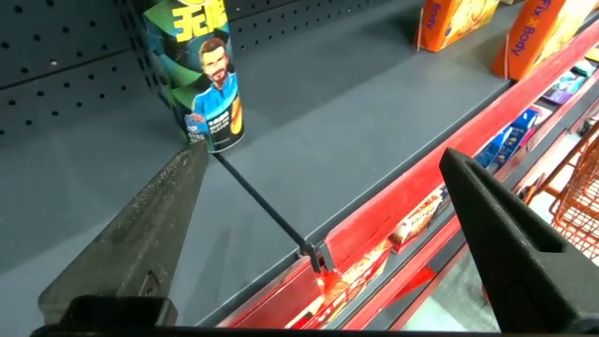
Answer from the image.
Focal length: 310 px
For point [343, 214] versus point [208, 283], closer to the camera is point [208, 283].
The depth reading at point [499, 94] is 38.9 centimeters.
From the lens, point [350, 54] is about 44.2 centimeters away.
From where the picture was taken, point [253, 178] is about 29.2 centimeters away.
